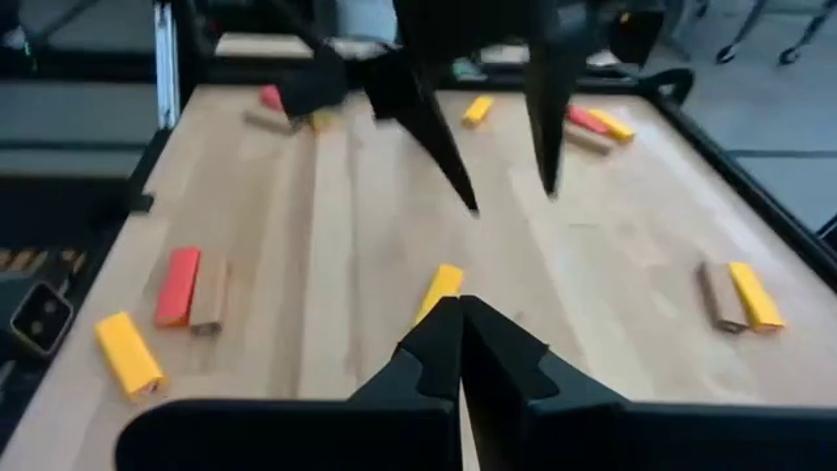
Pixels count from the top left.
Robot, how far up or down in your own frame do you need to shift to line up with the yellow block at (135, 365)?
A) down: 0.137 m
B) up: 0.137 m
A)
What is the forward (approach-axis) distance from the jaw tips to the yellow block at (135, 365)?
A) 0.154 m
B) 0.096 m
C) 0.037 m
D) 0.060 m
A)
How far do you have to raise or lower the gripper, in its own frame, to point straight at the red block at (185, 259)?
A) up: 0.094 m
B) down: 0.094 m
B)
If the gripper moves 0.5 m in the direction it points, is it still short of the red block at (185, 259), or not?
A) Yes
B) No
B)
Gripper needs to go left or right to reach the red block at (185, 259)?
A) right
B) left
B)
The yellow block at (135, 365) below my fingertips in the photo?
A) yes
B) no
A)
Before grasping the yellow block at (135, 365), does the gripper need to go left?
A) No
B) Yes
B)
